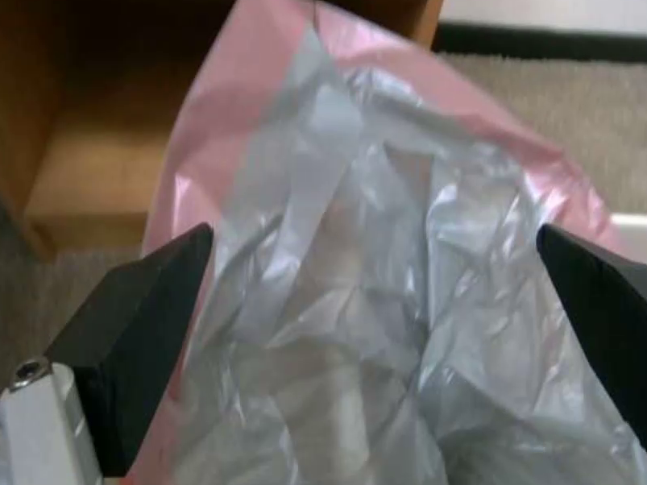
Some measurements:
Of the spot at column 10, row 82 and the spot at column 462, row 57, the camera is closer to the spot at column 10, row 82.
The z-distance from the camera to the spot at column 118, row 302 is 8.6cm.
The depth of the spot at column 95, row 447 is 7.4cm.
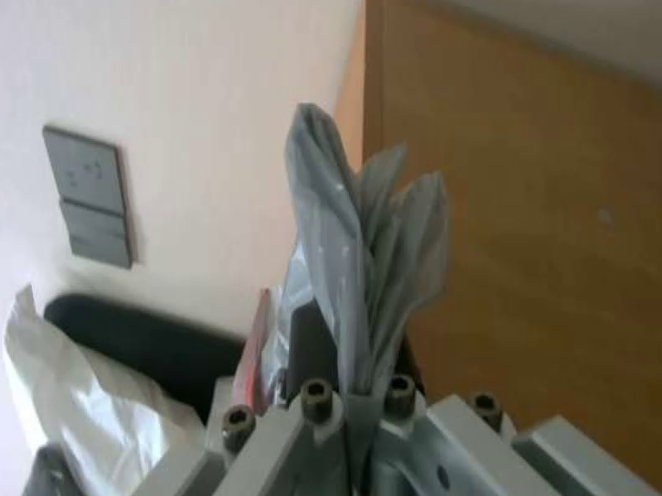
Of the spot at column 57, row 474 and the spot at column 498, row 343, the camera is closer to the spot at column 498, row 343.
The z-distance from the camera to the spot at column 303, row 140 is 10.4cm.
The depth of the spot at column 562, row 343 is 19.4cm.
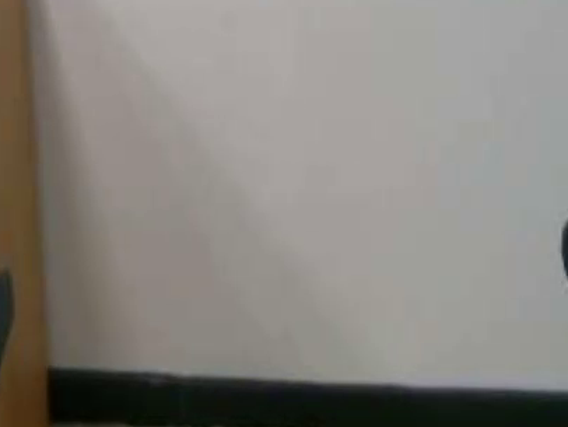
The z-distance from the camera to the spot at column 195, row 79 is 68.0cm.
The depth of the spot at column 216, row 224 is 72.6cm.
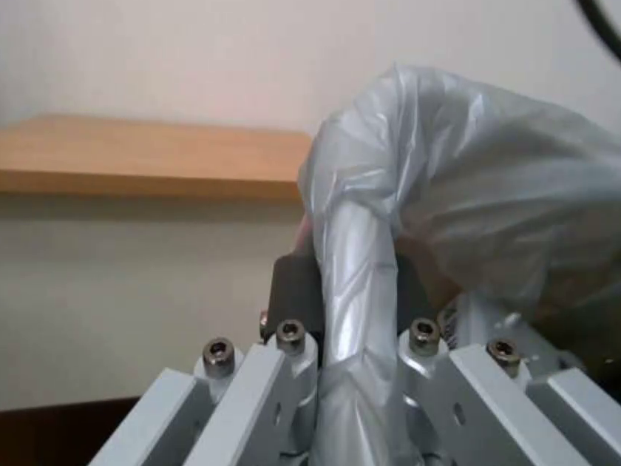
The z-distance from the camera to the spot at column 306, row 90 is 62.8cm.
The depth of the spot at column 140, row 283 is 29.5cm.
